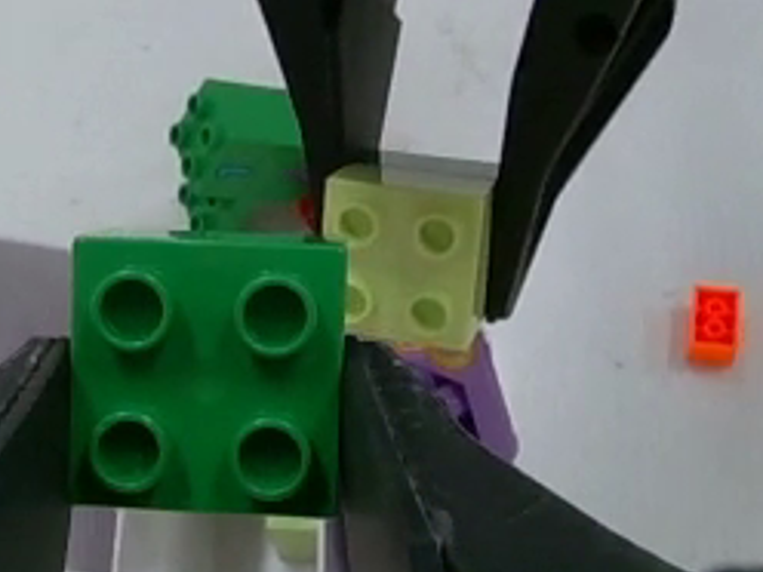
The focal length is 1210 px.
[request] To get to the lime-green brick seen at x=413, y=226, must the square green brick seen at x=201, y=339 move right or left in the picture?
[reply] Right.
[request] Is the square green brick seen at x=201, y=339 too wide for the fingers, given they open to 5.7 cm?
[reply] No.
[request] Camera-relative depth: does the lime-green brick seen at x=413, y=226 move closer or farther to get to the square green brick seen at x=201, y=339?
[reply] Closer.
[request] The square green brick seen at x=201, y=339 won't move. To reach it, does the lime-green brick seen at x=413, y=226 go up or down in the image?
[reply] Down.
